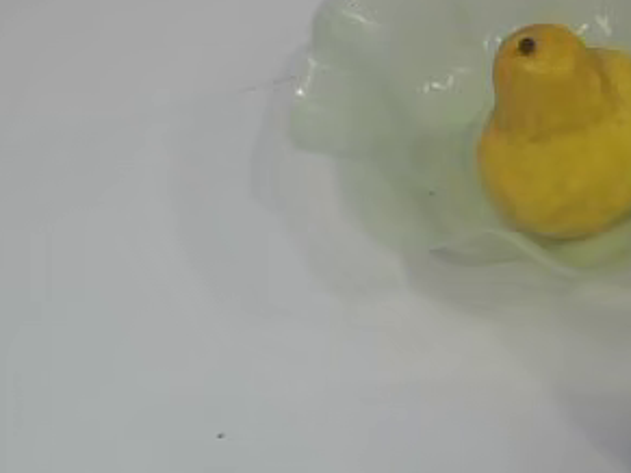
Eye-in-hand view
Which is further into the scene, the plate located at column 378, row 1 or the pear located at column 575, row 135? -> The plate.
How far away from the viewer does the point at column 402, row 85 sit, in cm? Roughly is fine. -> 48 centimeters.
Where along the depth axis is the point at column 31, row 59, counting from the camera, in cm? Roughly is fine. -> 58 centimeters.
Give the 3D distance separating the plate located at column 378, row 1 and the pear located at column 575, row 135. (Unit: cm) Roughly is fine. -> 13 centimeters.
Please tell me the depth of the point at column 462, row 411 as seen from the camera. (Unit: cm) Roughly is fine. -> 38 centimeters.
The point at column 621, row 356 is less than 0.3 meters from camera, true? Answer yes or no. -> No.
